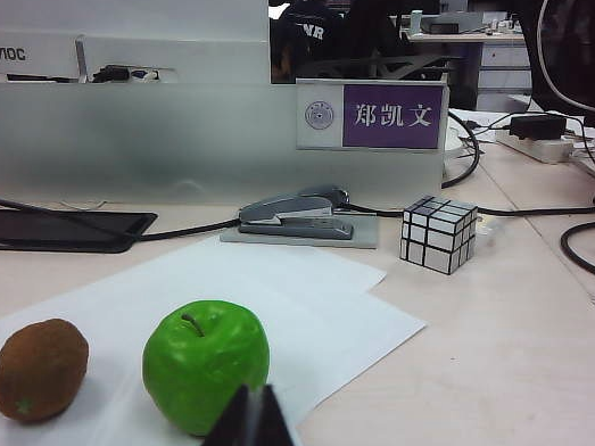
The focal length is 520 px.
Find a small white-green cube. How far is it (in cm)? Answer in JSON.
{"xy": [438, 234], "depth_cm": 51.7}
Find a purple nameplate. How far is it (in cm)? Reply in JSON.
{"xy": [374, 116], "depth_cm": 64.3}
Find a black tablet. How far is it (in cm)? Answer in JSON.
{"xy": [40, 230], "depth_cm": 62.1}
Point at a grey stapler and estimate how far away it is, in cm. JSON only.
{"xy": [296, 217], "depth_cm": 60.5}
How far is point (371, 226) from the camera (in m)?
0.622
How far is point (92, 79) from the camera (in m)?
0.825
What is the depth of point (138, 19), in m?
0.791
